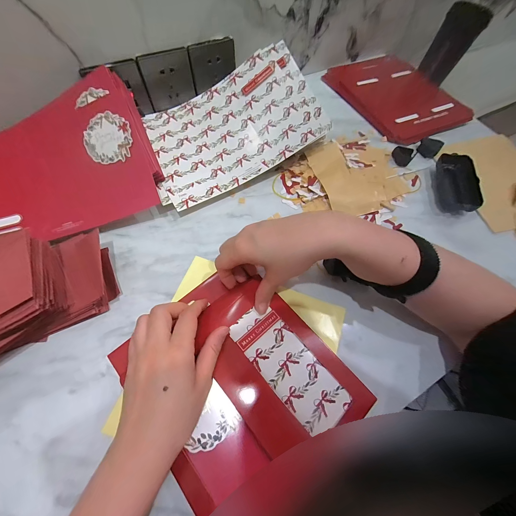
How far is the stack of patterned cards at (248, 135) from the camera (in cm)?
36.2
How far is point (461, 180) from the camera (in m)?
0.358
